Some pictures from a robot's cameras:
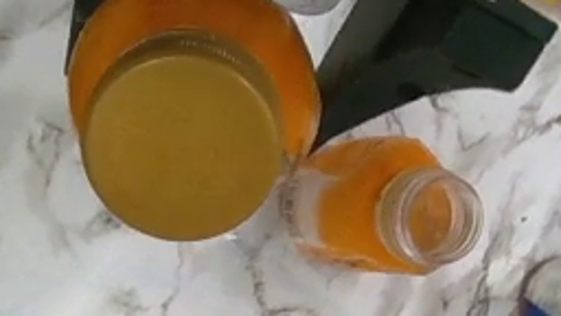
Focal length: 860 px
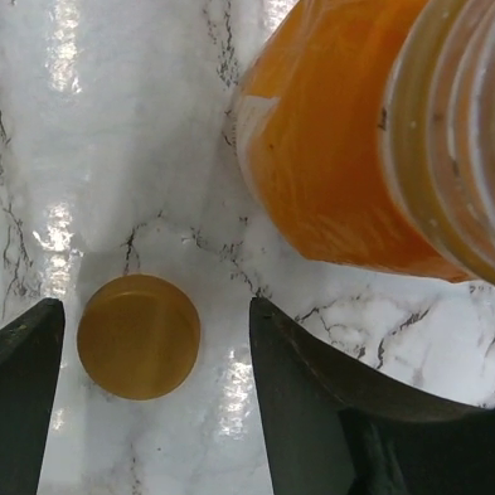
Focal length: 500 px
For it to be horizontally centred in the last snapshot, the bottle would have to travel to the left.
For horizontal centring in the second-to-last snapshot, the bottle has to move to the left.
